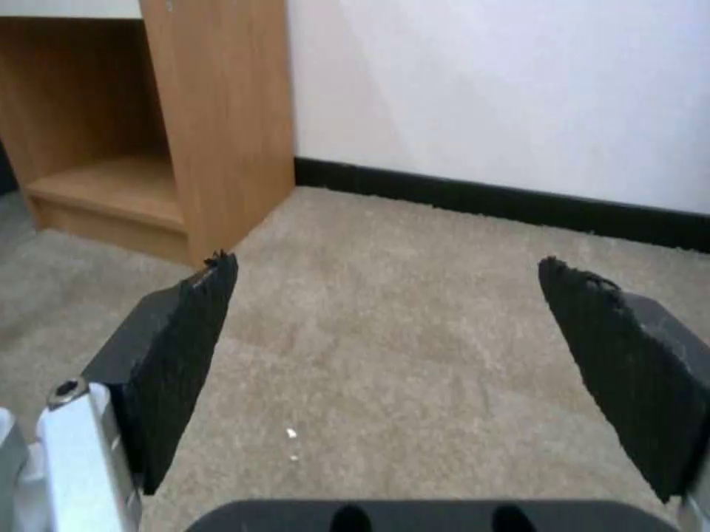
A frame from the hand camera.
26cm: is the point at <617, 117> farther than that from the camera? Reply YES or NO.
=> YES.
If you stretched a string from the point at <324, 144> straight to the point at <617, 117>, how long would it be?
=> 53.8cm.
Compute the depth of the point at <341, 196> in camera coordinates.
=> 79.3cm.
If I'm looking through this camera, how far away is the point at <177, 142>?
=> 50.5cm.
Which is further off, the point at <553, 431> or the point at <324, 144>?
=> The point at <324, 144>.
